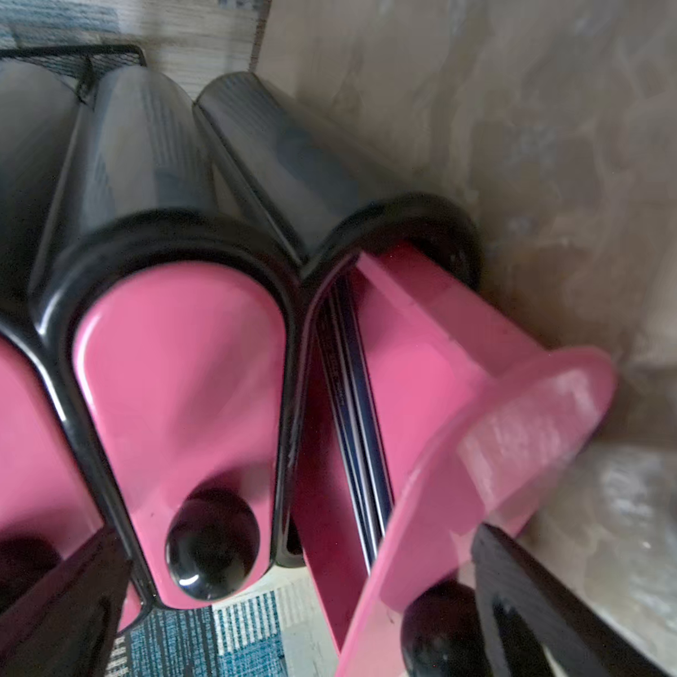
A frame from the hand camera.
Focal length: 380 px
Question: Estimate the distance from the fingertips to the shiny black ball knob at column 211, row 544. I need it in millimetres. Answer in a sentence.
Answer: The gap from the gripper tips to the shiny black ball knob at column 211, row 544 is around 29mm.

